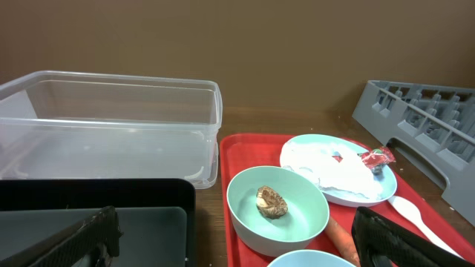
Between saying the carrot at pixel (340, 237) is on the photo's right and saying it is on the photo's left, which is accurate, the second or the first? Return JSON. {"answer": "the first"}
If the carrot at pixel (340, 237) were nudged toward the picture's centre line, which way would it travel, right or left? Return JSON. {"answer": "left"}
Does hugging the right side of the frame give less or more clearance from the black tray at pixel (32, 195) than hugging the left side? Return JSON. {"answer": "more"}
